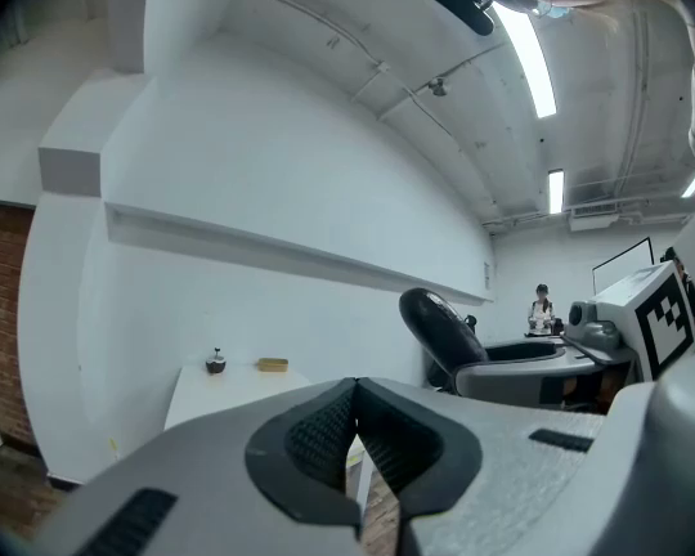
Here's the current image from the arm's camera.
Q: Could you estimate how far the spot at pixel (481, 377) is from the camera, in feet?
A: The depth is 0.3 feet.
Q: Could you estimate how far the yellowish block @ (274, 366) is from the camera, in feet?
A: The depth is 3.3 feet.
Q: Could you estimate how far the spot at pixel (346, 353) is from the camera, in feet?
A: The depth is 4.9 feet.
Q: Could you estimate how far the spot at pixel (395, 406) is from the camera, in feet?
A: The depth is 0.2 feet.
Q: Could you estimate how far the spot at pixel (375, 128) is from the camera, in feet?
A: The depth is 5.8 feet.
Q: Could you estimate how far the spot at pixel (328, 376) is from the camera, in feet?
A: The depth is 4.5 feet.
Q: how far away is the spot at pixel (496, 130) from the camera in this shot
(in feet)
A: The depth is 5.8 feet.
Q: How far away does the spot at pixel (426, 273) sit from the point where this was shot, in feet?
A: Depth: 6.6 feet.
